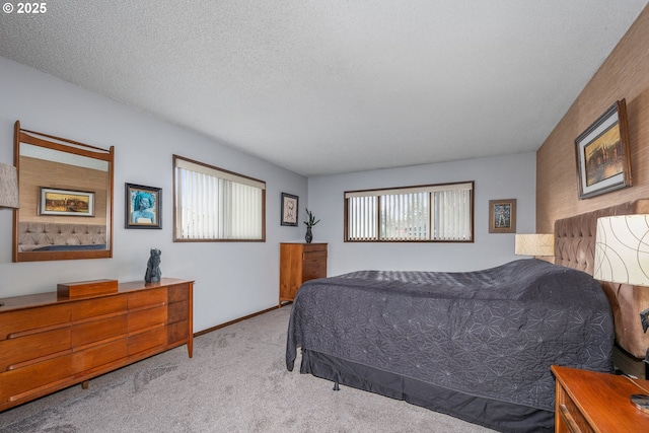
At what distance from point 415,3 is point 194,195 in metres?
3.21

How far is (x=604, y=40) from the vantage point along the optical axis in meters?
1.93

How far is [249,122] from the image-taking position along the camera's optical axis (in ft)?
11.2

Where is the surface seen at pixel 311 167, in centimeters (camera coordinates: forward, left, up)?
(557, 24, 91)

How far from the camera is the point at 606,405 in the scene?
1.05 meters

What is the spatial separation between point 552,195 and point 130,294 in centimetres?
460

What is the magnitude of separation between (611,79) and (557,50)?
1.45 ft

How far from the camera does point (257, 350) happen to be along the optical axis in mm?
3219

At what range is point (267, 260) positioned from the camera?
505 cm

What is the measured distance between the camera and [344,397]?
2.29 metres

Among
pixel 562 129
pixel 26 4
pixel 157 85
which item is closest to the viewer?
pixel 26 4

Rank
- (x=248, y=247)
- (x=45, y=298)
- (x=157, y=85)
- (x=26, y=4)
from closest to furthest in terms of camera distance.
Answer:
(x=26, y=4)
(x=45, y=298)
(x=157, y=85)
(x=248, y=247)

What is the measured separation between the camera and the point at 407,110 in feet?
10.0

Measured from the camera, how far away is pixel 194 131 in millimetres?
3775

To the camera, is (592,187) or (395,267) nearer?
(592,187)

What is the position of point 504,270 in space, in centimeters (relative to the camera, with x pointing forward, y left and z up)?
(289, -175, -52)

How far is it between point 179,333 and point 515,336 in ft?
9.34

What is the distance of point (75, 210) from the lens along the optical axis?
2.61m

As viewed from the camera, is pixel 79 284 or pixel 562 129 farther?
pixel 562 129

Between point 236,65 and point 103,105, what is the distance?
1.57 meters

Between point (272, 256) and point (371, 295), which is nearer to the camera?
point (371, 295)

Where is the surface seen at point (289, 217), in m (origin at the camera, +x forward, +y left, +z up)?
(5.75, 0.68, -0.02)

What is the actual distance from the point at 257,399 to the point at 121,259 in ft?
6.33
